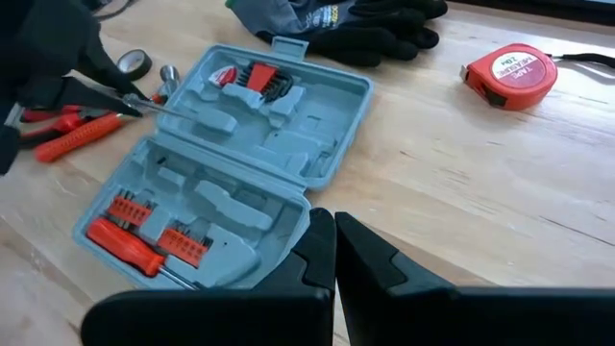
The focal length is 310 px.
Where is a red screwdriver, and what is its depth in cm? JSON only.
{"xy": [126, 244], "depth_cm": 27.4}
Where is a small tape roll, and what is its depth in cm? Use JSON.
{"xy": [135, 65], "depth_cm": 40.0}
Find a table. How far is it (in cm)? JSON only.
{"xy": [432, 183], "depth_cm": 26.4}
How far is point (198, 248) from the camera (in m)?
0.262
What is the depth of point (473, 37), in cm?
32.2
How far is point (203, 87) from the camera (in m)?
0.352
